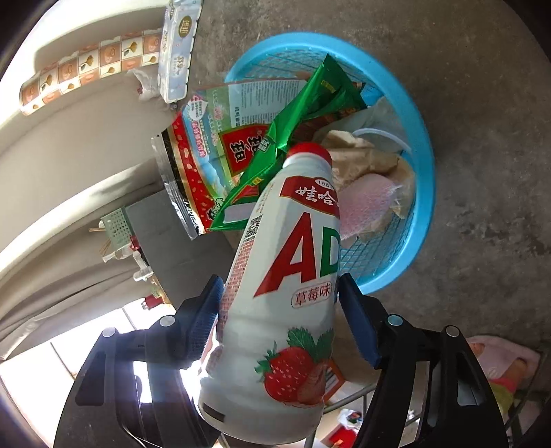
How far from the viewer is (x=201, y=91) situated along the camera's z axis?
0.164 meters

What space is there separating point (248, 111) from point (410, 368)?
0.228m

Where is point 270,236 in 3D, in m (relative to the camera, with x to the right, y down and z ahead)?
(-0.005, 0.004, 0.091)

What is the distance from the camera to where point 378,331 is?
6.5cm

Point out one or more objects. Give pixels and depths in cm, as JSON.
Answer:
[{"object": "tilting yoghurt bottle", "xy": [286, 310], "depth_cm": 7.7}]

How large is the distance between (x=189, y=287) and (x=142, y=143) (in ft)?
2.346

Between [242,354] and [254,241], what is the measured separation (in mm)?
50

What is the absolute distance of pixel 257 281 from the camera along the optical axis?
8.4 centimetres

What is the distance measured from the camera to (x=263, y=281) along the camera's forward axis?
0.272 feet

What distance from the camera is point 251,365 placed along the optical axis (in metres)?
0.062

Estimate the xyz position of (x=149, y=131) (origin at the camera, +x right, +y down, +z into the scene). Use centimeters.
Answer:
(-64.2, -46.3, 80.1)

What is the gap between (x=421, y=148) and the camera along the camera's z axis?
0.277 ft

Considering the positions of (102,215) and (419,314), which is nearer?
(419,314)

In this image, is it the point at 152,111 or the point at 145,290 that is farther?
the point at 145,290

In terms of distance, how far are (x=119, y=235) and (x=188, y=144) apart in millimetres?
940

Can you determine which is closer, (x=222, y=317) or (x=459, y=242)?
(x=222, y=317)

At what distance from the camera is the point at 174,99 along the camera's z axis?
0.684 metres

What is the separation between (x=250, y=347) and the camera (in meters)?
0.067
